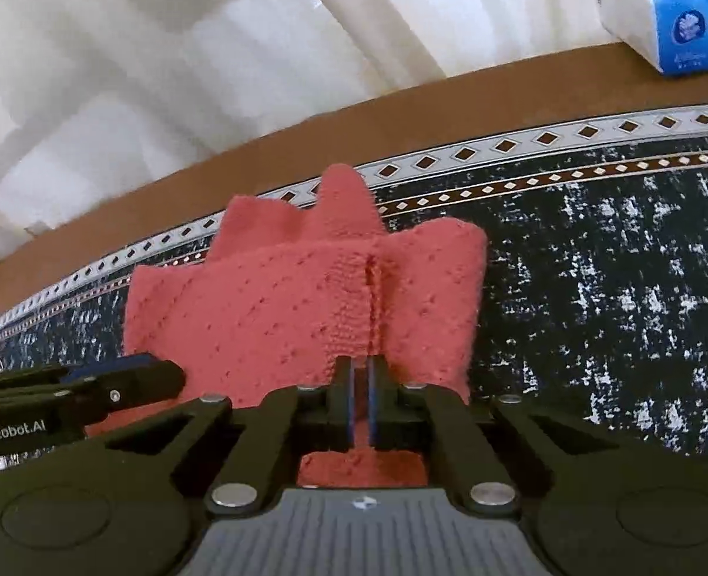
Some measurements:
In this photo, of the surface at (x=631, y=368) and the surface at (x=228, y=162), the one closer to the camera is the surface at (x=631, y=368).
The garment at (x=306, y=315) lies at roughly 16.4 cm from the camera.
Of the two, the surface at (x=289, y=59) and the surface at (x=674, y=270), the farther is the surface at (x=289, y=59).
